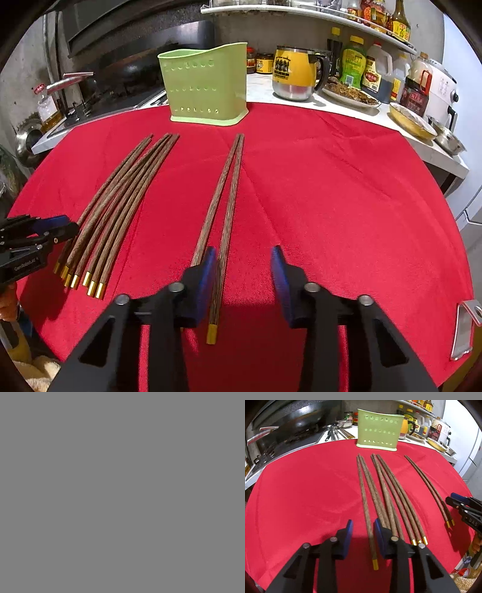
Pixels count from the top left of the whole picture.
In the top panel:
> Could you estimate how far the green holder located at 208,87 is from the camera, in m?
About 0.239 metres from the camera.
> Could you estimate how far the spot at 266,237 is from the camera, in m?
About 0.159 metres from the camera.
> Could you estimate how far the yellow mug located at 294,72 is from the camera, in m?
About 0.311 metres from the camera.
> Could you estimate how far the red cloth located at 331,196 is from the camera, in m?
About 0.186 metres from the camera.
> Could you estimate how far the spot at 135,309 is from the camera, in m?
About 0.064 metres from the camera.
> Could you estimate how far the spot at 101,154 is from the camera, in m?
About 0.261 metres from the camera.
